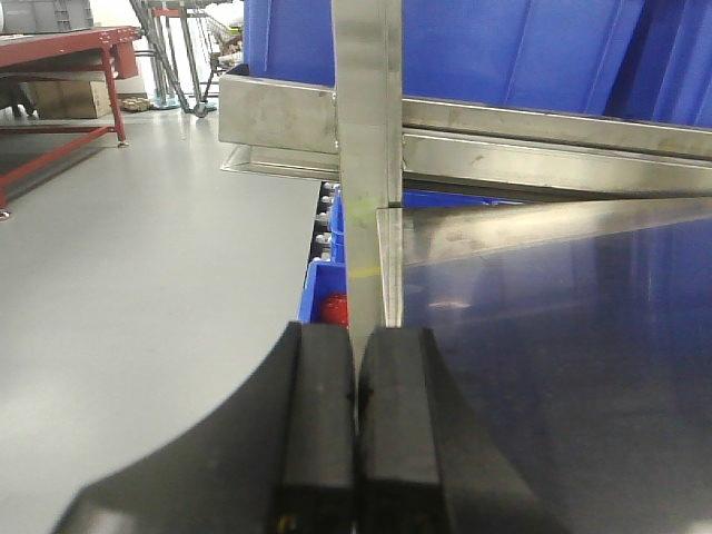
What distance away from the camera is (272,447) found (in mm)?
76

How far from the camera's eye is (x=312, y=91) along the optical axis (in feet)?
1.847

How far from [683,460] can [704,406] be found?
5.3 cm

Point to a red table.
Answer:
[56,67]

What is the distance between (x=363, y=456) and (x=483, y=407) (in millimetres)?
231

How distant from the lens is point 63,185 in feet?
9.230

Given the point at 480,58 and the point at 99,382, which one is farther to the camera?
the point at 99,382

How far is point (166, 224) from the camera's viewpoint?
2269mm

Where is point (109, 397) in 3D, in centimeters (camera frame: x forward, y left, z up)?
(129.8, 54.6, -36.4)

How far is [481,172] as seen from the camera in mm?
566

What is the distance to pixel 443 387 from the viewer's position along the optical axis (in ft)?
0.312

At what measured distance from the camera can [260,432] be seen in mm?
79

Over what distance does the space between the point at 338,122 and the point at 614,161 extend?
285 millimetres

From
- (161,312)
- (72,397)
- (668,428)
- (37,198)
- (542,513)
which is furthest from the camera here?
(37,198)

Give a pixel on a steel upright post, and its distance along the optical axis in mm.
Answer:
(366, 167), 550 mm

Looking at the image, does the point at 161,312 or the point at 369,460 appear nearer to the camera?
the point at 369,460

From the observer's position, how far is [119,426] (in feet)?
3.967

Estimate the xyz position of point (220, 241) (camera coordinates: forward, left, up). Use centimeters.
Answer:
(209.6, 46.5, 0.2)

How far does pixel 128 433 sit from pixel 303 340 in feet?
4.058
